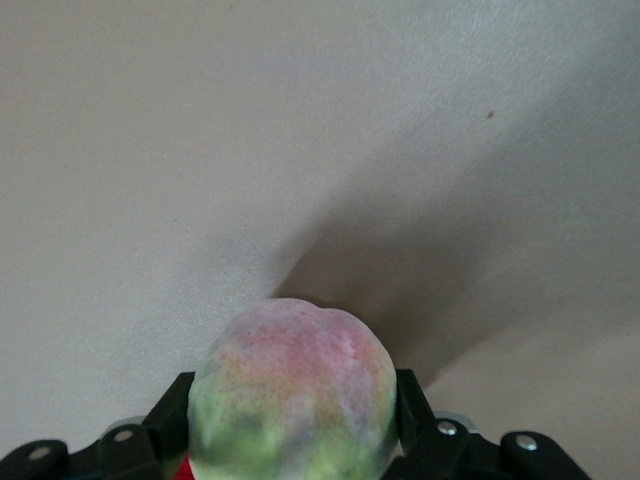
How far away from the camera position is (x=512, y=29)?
0.438 ft

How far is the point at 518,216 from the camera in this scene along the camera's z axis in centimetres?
14.5

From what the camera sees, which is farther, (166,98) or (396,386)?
(166,98)

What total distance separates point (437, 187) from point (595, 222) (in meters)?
0.058

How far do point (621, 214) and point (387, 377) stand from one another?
102mm

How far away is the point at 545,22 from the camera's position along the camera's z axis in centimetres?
13.1

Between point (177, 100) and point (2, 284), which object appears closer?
point (177, 100)

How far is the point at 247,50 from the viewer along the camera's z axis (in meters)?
0.154

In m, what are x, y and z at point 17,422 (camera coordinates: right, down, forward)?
(-0.177, 0.105, 0.224)

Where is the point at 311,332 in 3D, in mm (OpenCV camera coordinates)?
(-4, 31, 131)

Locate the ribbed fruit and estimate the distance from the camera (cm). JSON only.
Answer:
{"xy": [292, 395], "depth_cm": 11.7}

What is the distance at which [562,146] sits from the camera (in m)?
0.138

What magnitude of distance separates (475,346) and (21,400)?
0.813 ft

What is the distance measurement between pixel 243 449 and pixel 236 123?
121 mm

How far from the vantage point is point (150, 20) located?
0.160 meters

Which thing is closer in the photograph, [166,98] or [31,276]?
[166,98]

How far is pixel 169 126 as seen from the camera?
0.167m

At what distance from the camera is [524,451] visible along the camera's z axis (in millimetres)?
96
